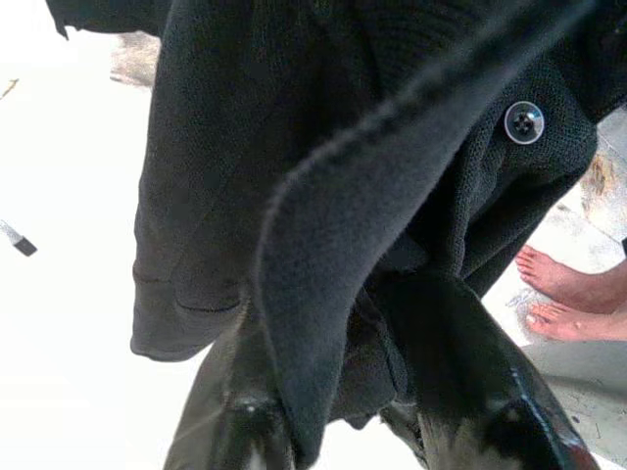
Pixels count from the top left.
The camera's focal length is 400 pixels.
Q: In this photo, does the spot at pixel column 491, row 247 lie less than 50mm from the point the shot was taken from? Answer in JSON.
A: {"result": false}
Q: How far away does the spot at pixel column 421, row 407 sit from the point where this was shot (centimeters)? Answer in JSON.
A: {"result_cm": 6.9}
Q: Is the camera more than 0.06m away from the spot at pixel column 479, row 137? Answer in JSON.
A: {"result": true}
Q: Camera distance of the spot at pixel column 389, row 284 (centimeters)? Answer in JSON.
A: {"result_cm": 9.0}
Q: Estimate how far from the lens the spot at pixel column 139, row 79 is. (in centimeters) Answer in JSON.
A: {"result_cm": 95.3}
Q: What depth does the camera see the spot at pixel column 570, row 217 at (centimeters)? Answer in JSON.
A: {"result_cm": 101.9}
